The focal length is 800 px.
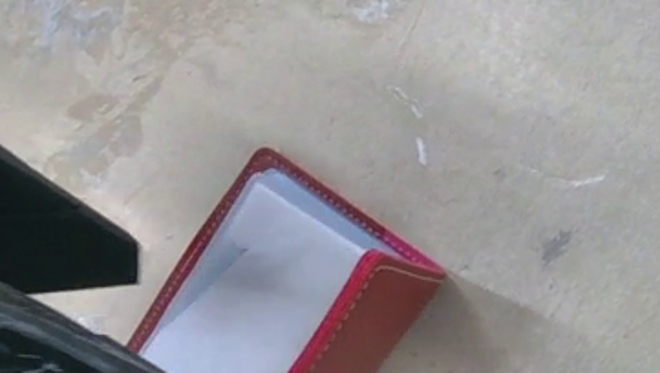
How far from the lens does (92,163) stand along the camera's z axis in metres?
0.337

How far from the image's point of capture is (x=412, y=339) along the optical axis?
0.846ft

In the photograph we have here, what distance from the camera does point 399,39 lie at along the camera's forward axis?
0.286 m

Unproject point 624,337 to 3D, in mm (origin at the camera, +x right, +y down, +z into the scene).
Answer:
(80, 43, 233)

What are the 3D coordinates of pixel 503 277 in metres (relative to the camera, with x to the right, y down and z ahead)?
(0.051, 0.028, 0.251)

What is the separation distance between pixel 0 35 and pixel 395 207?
0.232 m

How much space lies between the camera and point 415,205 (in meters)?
0.269

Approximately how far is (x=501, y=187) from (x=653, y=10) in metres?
0.064

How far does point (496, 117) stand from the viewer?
26.5 cm

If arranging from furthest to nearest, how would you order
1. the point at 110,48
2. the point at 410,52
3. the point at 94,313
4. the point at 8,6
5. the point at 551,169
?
the point at 8,6, the point at 110,48, the point at 94,313, the point at 410,52, the point at 551,169

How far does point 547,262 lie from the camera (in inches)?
9.72

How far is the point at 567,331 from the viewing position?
23.9 cm

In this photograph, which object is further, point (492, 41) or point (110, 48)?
point (110, 48)

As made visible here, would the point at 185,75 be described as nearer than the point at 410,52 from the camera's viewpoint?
No

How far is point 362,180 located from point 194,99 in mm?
83

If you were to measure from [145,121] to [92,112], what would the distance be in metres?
0.031

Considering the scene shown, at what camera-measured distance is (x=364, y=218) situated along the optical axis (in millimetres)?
274
